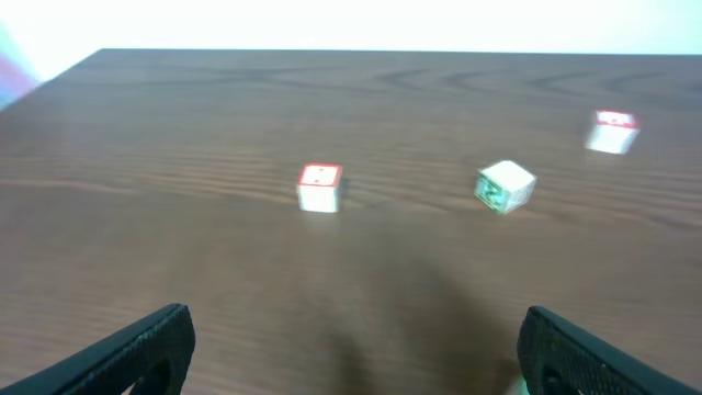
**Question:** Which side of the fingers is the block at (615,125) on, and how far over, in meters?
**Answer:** 0.257 m to the right

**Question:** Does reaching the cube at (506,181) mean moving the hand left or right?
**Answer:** right

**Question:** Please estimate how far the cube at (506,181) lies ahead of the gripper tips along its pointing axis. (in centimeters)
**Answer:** 19.9 cm

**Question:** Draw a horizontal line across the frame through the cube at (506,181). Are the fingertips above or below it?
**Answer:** below

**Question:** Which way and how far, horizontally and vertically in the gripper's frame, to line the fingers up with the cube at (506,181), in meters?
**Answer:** 0.126 m to the right / 0.045 m down

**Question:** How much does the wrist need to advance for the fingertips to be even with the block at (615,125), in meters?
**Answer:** 0.272 m

